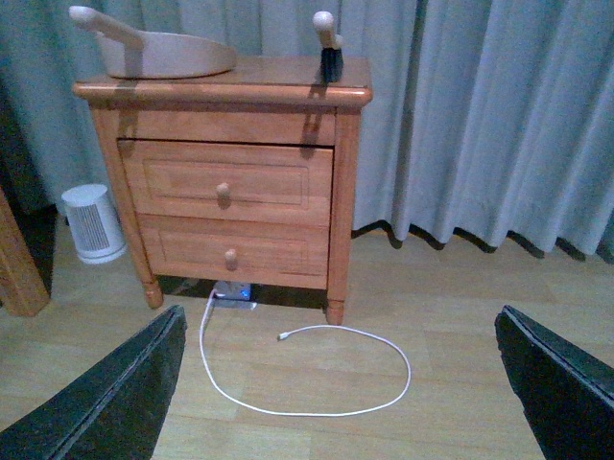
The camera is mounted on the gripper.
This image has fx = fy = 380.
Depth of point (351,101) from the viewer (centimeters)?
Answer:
Approximately 55.5 centimeters
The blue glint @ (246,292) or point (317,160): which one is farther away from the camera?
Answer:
The blue glint @ (246,292)
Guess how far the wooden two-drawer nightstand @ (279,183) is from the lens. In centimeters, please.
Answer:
Approximately 65.6 centimeters
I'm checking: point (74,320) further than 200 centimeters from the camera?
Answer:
No
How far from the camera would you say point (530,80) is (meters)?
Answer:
Approximately 0.816 meters
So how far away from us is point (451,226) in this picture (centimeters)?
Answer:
Approximately 101.2 centimeters
